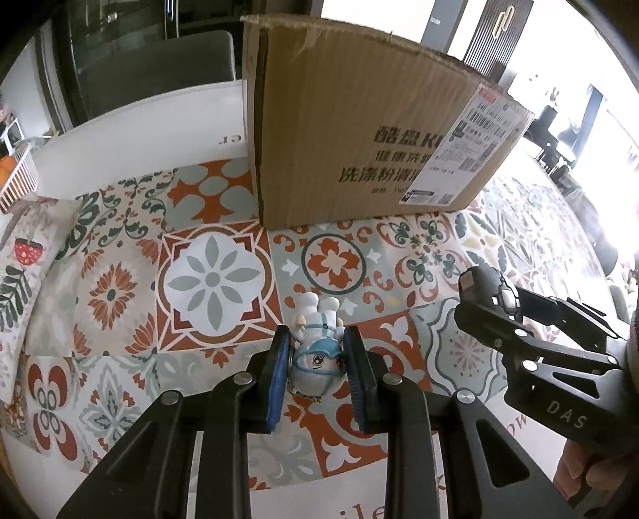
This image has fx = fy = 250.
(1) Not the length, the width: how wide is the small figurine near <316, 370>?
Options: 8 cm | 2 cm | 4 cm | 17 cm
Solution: 2 cm
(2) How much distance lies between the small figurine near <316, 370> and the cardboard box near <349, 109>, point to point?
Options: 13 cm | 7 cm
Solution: 13 cm
